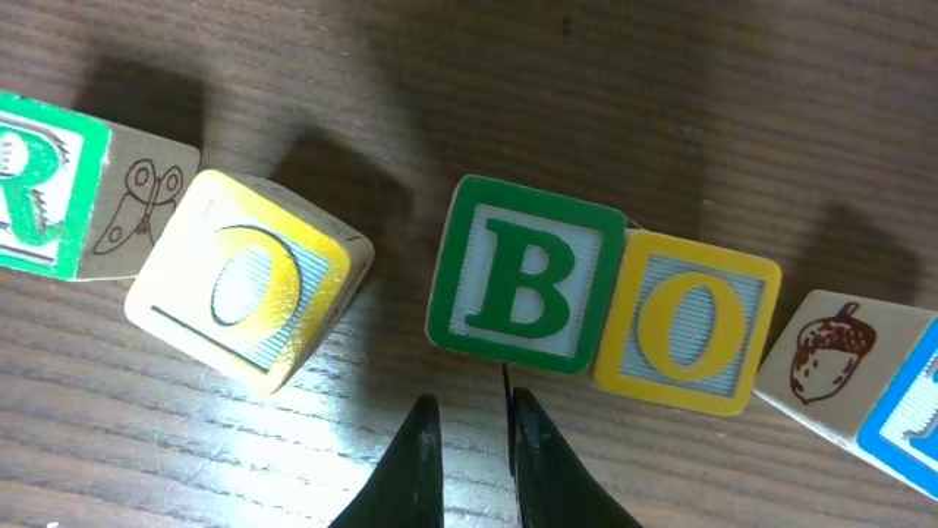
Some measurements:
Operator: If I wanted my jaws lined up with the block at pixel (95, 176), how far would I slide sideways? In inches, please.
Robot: left by 2.4
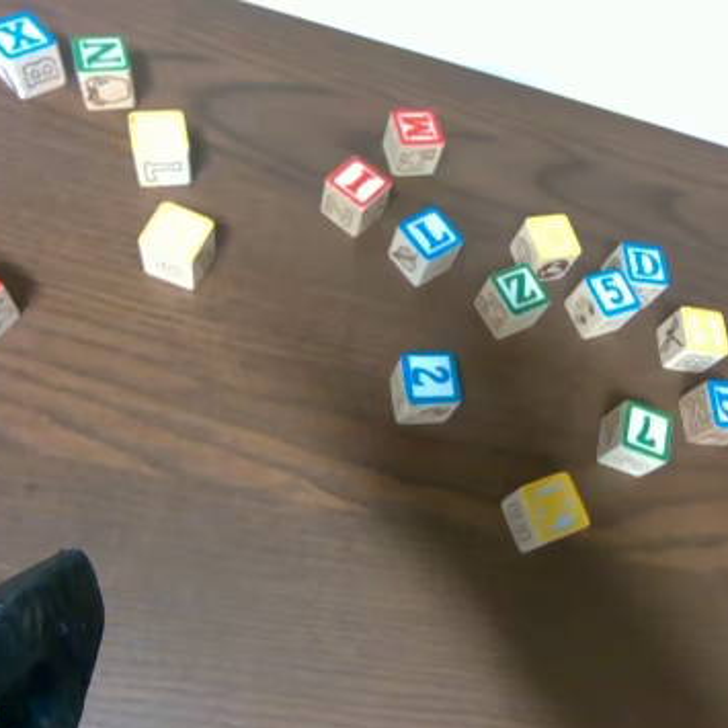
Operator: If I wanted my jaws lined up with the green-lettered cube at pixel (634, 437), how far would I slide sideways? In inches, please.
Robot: right by 4.5
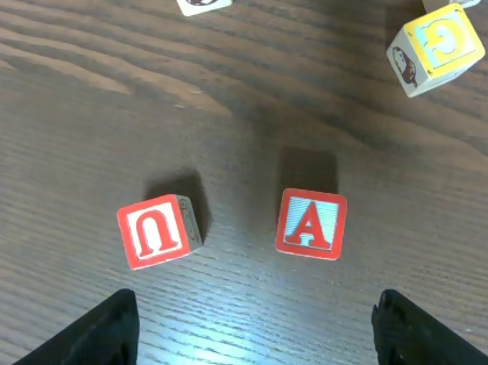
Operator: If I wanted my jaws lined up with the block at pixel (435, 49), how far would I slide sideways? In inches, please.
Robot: right by 3.4
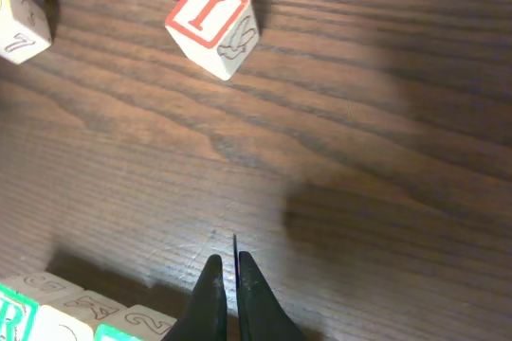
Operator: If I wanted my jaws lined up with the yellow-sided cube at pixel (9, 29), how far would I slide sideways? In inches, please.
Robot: left by 4.9
